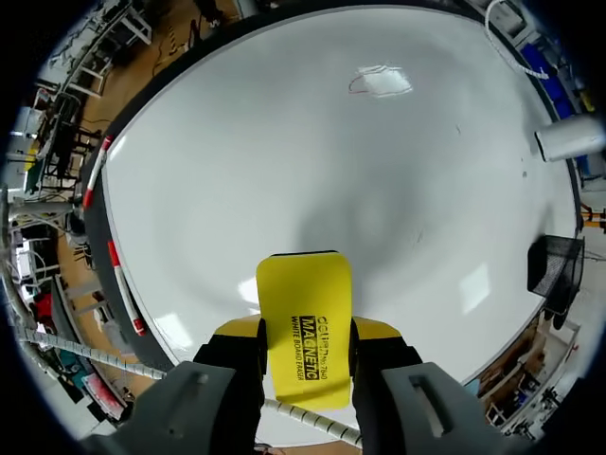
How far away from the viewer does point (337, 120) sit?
0.158m

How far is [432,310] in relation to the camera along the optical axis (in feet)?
0.535

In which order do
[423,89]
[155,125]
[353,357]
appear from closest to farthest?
[353,357] → [423,89] → [155,125]

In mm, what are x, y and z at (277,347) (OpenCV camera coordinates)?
(-16, 60, 90)

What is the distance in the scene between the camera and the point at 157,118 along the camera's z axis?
17.0cm

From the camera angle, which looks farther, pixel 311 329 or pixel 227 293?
pixel 227 293

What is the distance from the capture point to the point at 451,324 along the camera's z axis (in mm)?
162

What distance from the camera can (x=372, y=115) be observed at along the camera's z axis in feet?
0.509

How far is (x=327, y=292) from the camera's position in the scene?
9.2 cm

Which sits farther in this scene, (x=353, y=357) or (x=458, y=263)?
(x=458, y=263)

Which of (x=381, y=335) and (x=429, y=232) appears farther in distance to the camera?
(x=429, y=232)

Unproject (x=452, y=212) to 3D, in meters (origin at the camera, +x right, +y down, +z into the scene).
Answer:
(0.139, -0.019, 0.156)

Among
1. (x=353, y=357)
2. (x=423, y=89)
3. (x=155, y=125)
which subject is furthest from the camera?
(x=155, y=125)

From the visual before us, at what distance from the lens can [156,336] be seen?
0.614ft

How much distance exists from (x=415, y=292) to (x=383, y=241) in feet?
0.200

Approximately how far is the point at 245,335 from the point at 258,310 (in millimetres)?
105

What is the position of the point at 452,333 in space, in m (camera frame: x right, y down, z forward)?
(0.165, 0.116, 0.163)

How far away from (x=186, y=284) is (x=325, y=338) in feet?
0.535

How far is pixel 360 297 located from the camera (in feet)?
0.548

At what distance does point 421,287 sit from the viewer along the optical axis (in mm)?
163

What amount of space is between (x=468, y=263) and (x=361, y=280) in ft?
0.399

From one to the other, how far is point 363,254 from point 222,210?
0.427 feet
